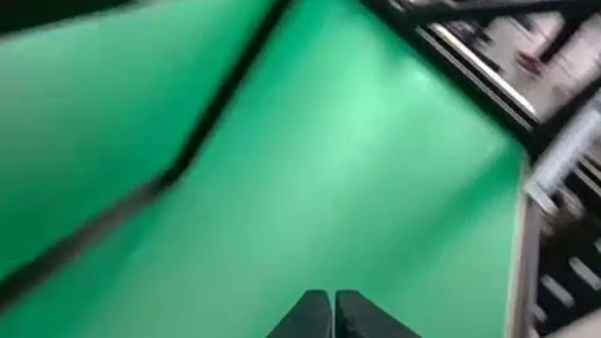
what depth is the spot at x=86, y=165 at
A. 252 mm B. 532 mm
A
what depth is the spot at x=75, y=149 at
A. 255 mm B. 458 mm
A
what depth is the spot at x=47, y=172 at
A. 237 mm B. 137 mm
A
what depth is the spot at x=537, y=201 at
A. 159 mm B. 558 mm C. 297 mm
B
what depth is the spot at x=5, y=311 at
A. 77 mm B. 186 mm C. 119 mm D. 49 mm
B
